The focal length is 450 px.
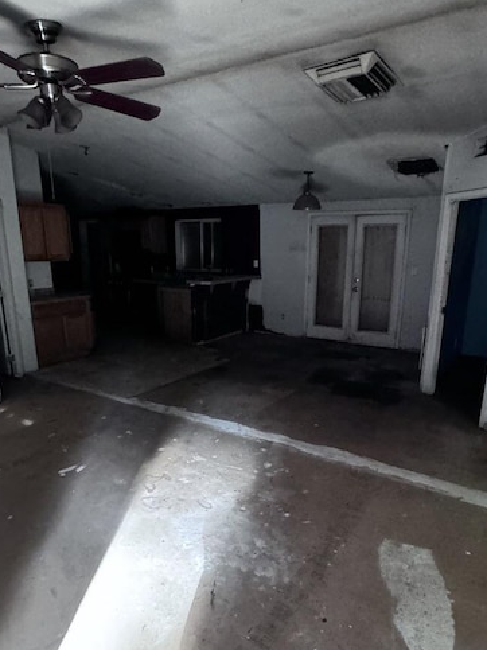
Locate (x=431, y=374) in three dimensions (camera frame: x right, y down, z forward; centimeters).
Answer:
(206, 59, 492)

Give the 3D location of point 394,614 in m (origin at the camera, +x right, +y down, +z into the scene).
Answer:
(0.71, 1.37, 1.98)

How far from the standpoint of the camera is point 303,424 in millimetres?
4091

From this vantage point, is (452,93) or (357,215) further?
(357,215)

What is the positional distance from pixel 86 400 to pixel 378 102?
3.89 metres

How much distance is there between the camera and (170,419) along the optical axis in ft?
13.9

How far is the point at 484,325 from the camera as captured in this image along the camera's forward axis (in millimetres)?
6196

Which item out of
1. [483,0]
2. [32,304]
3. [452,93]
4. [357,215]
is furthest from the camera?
[357,215]

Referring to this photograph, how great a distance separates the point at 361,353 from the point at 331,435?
3048 millimetres

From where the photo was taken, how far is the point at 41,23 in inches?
99.5

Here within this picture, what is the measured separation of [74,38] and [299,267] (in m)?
5.22

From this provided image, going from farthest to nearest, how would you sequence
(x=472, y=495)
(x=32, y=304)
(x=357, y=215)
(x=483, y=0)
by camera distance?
(x=357, y=215) → (x=32, y=304) → (x=472, y=495) → (x=483, y=0)

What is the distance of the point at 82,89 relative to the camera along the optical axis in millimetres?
2911

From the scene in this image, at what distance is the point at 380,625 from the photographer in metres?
1.92

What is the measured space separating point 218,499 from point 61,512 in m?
1.02

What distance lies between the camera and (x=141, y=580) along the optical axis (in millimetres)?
2172

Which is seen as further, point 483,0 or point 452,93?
point 452,93

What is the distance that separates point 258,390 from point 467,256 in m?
3.09

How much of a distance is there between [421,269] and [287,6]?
483cm

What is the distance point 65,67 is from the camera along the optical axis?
2.65 metres

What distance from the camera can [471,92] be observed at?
3.53 meters

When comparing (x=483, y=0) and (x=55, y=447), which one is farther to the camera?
(x=55, y=447)

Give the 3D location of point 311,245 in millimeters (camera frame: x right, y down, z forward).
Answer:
(1089, -1200, 7450)
